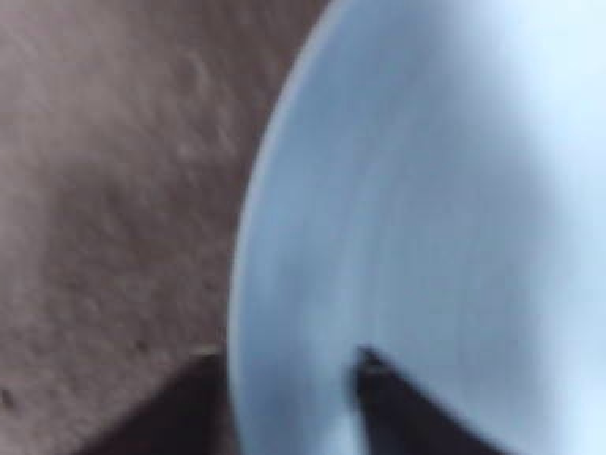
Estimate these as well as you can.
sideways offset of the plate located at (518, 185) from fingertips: right 4.5 cm
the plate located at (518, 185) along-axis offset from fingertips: 2.1 cm
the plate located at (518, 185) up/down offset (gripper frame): up 3.0 cm
